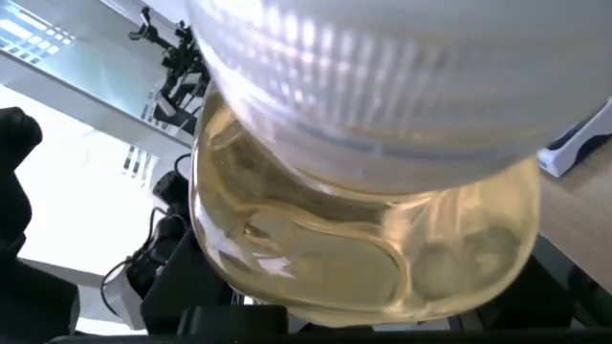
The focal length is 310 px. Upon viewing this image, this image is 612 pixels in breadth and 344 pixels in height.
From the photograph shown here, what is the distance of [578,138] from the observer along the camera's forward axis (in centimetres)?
42.1

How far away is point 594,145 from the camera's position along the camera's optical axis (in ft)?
1.367

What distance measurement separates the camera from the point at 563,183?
1.535 ft

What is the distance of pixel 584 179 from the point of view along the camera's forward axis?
451mm

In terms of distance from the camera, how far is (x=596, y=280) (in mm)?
391

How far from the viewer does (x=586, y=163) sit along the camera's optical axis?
459 mm

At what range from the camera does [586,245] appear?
1.364ft

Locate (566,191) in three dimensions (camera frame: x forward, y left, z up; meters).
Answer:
(0.461, -0.387, -0.030)

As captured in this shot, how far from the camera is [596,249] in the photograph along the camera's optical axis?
0.406 metres

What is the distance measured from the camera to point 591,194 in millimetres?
438
